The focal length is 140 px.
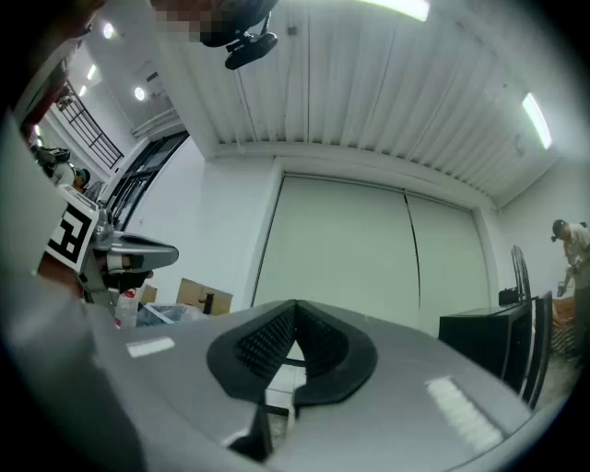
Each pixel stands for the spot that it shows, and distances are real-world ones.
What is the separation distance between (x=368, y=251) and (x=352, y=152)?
1182 mm

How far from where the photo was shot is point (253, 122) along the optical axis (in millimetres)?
1397

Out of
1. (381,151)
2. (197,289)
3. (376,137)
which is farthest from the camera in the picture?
(381,151)

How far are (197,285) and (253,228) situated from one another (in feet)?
2.511

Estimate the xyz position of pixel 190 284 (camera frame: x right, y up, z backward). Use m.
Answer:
(-1.001, -0.486, -1.105)

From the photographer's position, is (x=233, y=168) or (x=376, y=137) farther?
(x=233, y=168)

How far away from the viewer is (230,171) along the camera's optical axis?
162.4cm

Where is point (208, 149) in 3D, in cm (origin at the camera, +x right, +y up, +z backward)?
(-121.3, 118.3, -160.0)

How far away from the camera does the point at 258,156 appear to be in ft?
5.491

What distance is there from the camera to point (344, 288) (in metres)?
1.191

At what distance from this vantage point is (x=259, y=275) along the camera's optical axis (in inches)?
51.06

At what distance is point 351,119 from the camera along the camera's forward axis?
118.9 centimetres

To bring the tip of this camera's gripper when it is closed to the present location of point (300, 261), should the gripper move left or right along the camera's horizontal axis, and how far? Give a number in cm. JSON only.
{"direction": "right", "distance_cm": 6.5}

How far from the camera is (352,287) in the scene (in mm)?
1186

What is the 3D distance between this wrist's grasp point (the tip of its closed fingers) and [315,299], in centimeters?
121.3

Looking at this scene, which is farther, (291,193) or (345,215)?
(291,193)

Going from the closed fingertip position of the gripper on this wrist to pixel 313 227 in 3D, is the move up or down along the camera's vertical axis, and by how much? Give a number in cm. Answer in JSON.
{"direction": "up", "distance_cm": 12.1}

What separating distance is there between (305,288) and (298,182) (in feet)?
4.074

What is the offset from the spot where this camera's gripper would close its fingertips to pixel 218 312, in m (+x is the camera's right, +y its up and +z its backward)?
(-0.633, -0.600, -0.876)

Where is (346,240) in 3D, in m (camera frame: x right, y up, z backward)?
(0.519, -0.065, -1.361)

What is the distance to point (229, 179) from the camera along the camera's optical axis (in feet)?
5.163

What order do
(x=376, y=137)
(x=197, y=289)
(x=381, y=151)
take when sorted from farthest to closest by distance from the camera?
(x=381, y=151) > (x=376, y=137) > (x=197, y=289)

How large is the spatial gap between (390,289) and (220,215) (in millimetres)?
1885

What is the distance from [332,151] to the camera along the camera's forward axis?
4.944 ft

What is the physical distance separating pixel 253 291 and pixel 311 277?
1.837 feet

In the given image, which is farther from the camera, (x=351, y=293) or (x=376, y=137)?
(x=376, y=137)

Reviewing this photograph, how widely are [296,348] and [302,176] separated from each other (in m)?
1.883
